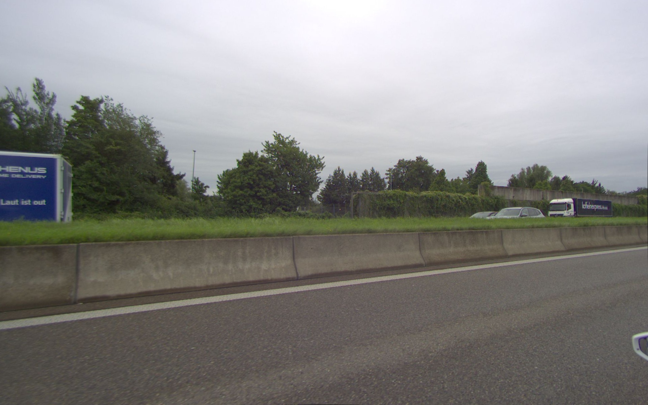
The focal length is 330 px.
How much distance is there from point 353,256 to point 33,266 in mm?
5453

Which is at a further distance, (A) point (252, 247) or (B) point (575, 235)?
(B) point (575, 235)

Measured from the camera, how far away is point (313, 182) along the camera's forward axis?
44.5 meters

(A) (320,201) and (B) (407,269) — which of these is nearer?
(B) (407,269)

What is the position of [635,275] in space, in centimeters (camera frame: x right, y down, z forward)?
(686, 151, 739)

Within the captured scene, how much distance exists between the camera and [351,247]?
7.43m

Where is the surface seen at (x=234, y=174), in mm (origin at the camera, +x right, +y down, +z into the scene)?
(-10426, -3286, 37811)

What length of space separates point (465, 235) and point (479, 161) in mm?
58572

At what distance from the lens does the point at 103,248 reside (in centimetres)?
509

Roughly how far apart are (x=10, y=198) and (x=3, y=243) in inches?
222

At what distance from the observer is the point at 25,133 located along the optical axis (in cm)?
2902

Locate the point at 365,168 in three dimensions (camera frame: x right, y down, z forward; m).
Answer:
(7.81, -7.13, 66.98)

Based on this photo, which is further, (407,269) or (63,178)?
(63,178)

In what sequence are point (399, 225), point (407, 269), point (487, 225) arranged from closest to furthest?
point (407, 269) < point (399, 225) < point (487, 225)

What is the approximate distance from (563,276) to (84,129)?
39.2 meters

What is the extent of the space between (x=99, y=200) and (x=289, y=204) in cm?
2882

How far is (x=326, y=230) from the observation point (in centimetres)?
734

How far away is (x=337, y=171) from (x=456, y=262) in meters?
54.3

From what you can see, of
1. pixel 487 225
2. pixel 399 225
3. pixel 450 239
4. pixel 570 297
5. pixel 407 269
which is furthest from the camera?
pixel 487 225

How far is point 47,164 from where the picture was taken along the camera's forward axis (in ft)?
37.1

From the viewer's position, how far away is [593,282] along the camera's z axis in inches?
262

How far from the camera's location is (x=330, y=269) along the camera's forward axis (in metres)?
6.90

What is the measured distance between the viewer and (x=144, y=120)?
3300cm
